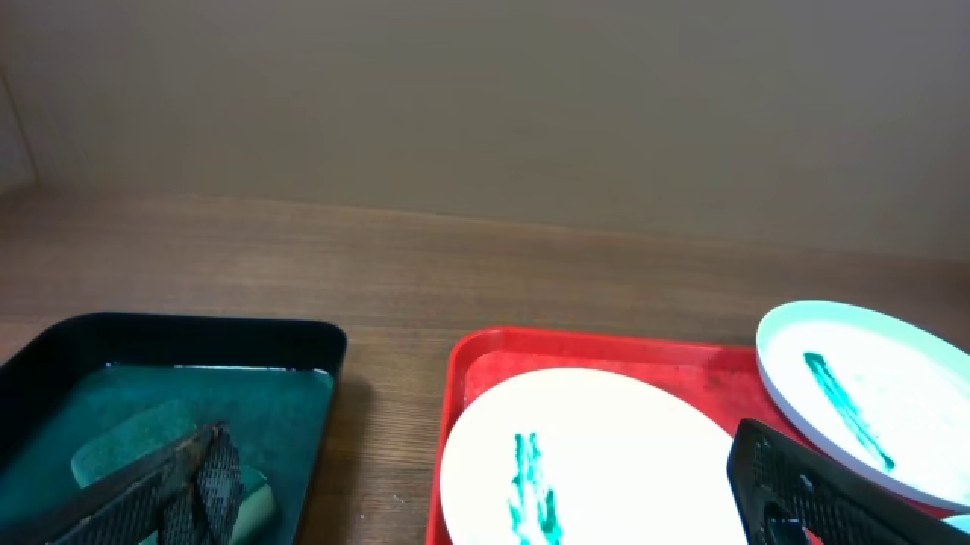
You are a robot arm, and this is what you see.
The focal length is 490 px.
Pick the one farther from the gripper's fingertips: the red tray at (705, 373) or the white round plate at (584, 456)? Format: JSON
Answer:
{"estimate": "red tray"}
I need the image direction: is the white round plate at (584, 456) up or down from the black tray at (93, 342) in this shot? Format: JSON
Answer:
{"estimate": "down"}
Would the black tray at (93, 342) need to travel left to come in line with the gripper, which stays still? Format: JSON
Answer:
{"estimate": false}
